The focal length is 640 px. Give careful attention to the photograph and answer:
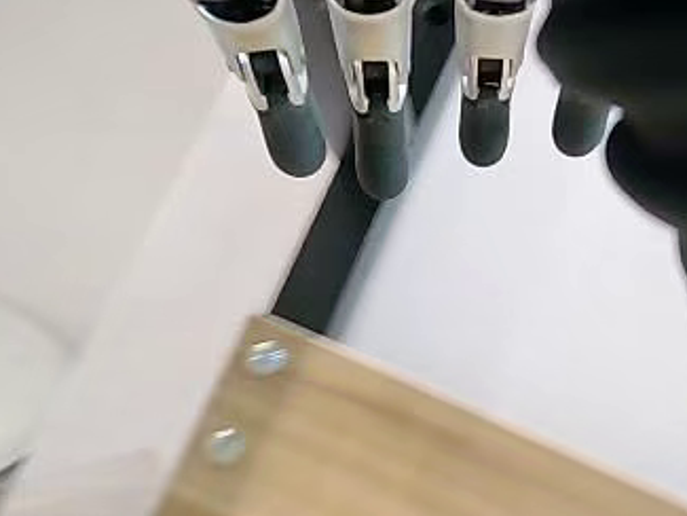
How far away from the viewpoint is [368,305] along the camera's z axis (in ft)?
0.649

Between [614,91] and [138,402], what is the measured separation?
0.521ft

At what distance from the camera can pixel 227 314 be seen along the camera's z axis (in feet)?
0.587

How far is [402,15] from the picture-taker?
0.382 feet

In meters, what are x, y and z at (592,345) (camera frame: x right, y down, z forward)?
(0.075, 0.026, 0.184)

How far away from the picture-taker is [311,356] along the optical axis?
0.160m

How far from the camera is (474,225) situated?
0.197 m

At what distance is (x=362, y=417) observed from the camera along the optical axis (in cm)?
15.3

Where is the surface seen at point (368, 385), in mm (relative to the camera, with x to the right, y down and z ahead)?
(6, 31, 154)

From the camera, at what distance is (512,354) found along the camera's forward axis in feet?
0.611

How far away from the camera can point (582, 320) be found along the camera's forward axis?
186 mm

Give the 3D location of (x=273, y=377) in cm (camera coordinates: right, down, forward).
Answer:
(-1.7, 2.9, 16.1)

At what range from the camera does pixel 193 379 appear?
175 mm

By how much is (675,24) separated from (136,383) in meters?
0.167
